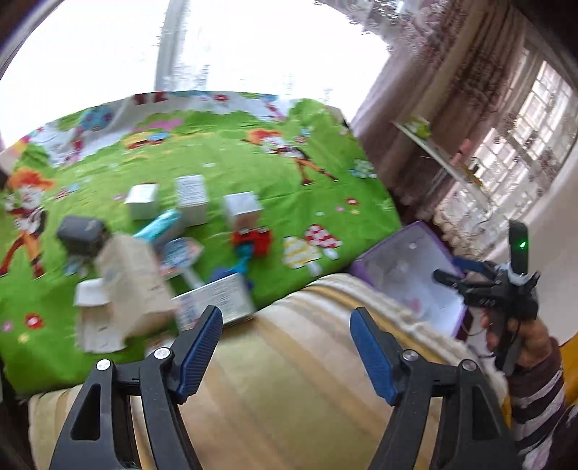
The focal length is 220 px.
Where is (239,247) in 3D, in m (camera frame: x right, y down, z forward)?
(-0.059, -0.003, 0.285)

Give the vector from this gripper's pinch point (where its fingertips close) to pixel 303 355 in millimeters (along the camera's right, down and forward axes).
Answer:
(15, 51, 36)

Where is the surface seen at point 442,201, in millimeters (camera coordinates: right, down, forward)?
(1299, -402, 1474)

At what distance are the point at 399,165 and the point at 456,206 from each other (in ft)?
1.91

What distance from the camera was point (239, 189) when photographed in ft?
1.23

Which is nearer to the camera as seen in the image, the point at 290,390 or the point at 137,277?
the point at 290,390

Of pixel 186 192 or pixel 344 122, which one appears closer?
pixel 186 192

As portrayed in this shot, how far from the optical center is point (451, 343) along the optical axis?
17.7 centimetres

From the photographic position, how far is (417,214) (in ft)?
5.32

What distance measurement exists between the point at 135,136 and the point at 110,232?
0.32 m

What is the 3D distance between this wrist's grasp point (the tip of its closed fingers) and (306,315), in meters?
0.09

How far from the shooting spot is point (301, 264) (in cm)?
32.1

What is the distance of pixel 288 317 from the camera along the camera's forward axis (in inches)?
8.27

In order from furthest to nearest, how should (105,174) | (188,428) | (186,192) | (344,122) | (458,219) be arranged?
1. (458,219)
2. (344,122)
3. (105,174)
4. (186,192)
5. (188,428)

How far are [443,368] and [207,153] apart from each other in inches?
19.34

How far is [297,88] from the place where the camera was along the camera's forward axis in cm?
73.1

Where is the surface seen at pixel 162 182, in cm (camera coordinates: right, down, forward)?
(-21.5, -11.8, 33.7)

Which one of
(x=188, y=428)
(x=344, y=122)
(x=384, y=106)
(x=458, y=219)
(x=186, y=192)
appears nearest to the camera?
(x=188, y=428)

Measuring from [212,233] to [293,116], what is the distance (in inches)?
19.34

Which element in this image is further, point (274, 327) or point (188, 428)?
point (274, 327)

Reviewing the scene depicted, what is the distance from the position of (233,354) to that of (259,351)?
22mm

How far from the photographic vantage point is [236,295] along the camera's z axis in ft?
0.64

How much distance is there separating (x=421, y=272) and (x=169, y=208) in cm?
62.0

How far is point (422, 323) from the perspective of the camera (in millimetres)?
206

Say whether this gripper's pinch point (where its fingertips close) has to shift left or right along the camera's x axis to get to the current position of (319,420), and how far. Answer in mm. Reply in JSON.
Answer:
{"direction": "right", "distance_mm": 24}

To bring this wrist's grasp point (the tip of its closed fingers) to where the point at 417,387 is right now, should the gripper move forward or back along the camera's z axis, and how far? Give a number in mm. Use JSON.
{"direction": "back", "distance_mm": 77}

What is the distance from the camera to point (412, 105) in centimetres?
90.4
